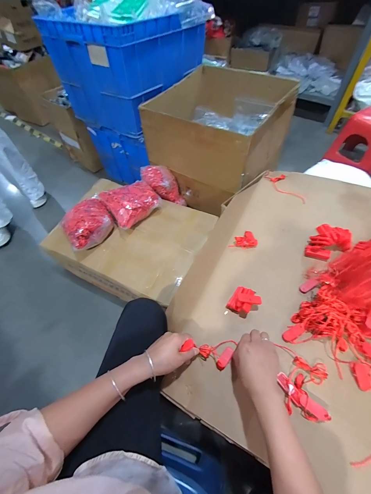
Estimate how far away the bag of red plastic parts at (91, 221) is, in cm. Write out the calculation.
Edges: (66, 235), (109, 212)
Real size: about 20.0 cm
Apparent size = sqrt((109 - 66)^2 + (235 - 212)^2) = 49 px
Focal length: about 220 px
Depth = focal length * real size / apparent size = 220 * 20.0 / 49 = 89.8 cm
